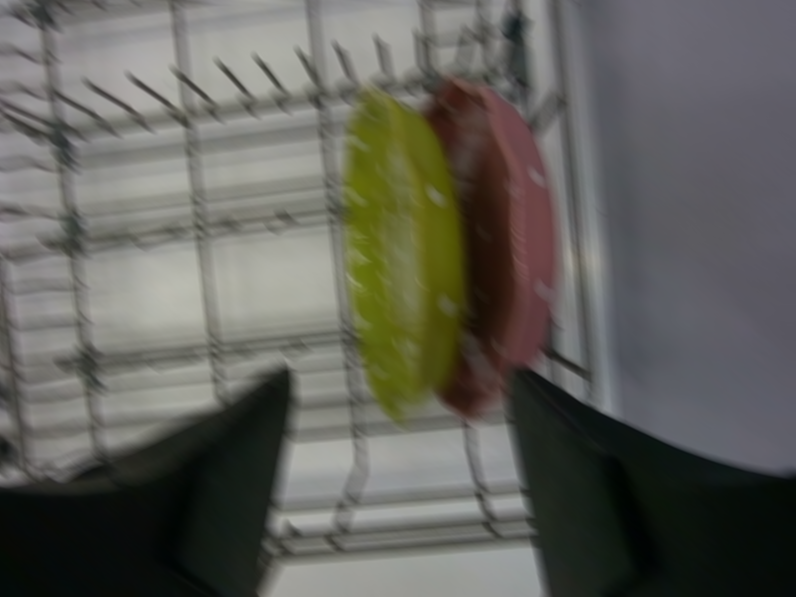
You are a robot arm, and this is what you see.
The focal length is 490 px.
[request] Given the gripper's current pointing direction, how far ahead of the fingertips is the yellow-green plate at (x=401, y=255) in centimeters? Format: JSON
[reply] {"result_cm": 14.1}
